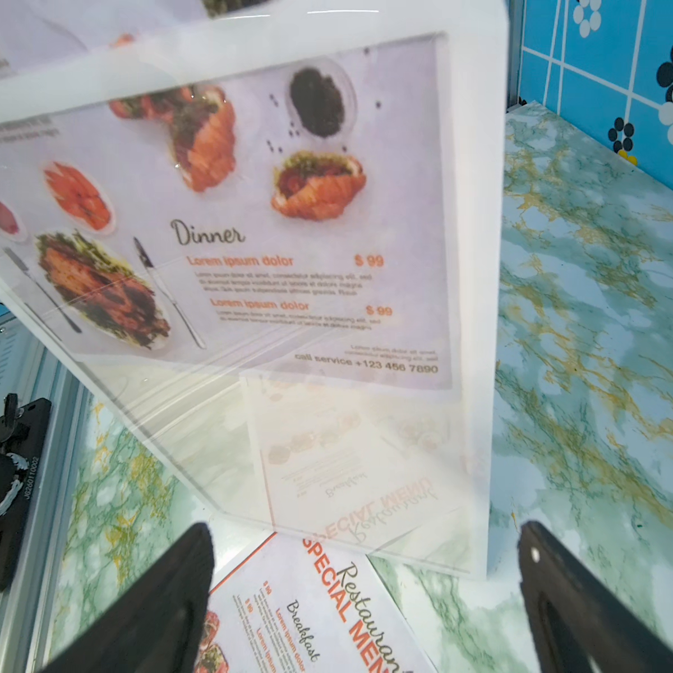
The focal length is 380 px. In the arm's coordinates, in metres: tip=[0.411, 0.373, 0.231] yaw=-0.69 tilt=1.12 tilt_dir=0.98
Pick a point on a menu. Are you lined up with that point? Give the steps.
Menu: at (302, 611)
Where the gripper would land if lowered straight down: (418, 604)
Offset right in the image ≈ -0.086 m
Offset up in the image ≈ -0.003 m
Image right, in the arm's axes = (cos(yaw), sin(yaw)) = (cos(-0.69), sin(-0.69)) = (0.771, -0.637)
Image up, in the arm's axes = (-sin(yaw), cos(yaw)) = (0.637, 0.771)
Move = offset right × image right + offset up × image up = -0.086 × (0.771, -0.637) + (-0.003) × (0.637, 0.771) = (-0.068, 0.052) m
New position = tip + move = (0.411, 0.373) + (-0.068, 0.052) = (0.343, 0.425) m
Distance to move = √((-0.068)² + 0.052²) = 0.086 m
Lined up (within 0.02 m)? 0.086 ≥ 0.02, so no
